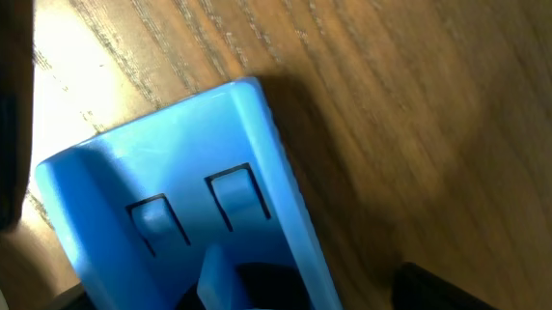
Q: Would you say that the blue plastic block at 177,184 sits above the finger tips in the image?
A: Yes.
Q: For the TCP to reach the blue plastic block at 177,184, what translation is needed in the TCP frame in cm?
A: Left by 2.0 cm, then up by 3.7 cm, then back by 0.4 cm.
